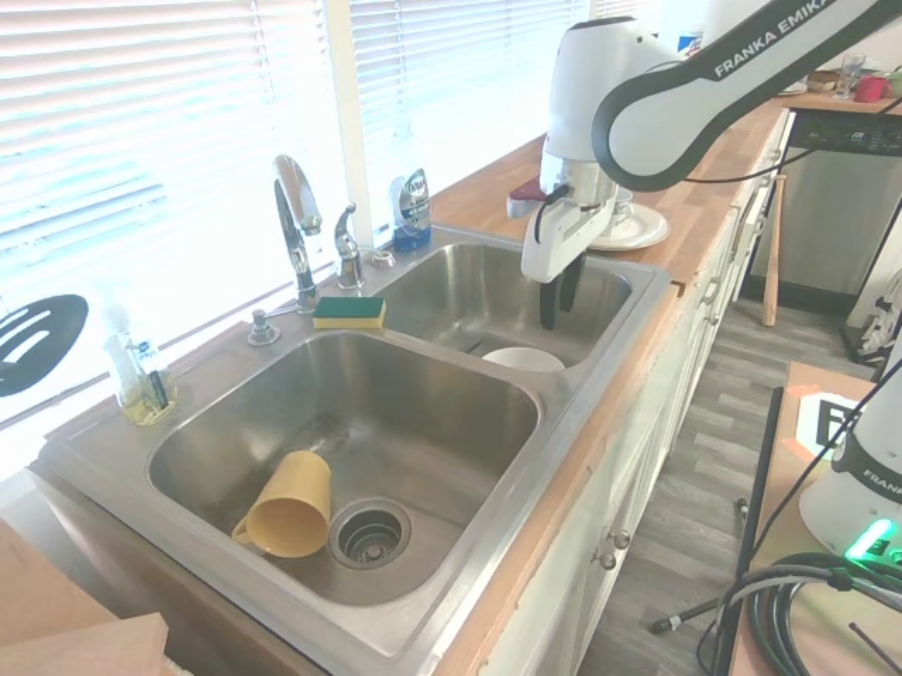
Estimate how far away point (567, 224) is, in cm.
62.3
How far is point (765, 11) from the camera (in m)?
0.422
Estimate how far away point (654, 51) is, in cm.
54.5
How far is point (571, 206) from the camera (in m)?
0.624
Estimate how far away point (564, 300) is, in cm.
77.6
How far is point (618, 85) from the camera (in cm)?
56.1
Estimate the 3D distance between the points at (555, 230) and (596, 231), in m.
0.151
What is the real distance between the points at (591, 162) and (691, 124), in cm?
14.8
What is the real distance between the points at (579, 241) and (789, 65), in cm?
28.8
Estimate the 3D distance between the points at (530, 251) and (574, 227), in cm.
7.5
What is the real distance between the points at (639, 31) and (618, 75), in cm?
4.4
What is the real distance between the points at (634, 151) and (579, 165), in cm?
12.1
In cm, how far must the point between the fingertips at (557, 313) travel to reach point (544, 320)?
3.7
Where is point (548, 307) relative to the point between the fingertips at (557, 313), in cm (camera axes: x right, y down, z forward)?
-2.0, -0.5, -4.6
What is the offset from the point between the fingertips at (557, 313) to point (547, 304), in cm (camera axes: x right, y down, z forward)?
-2.2, -0.9, -4.8
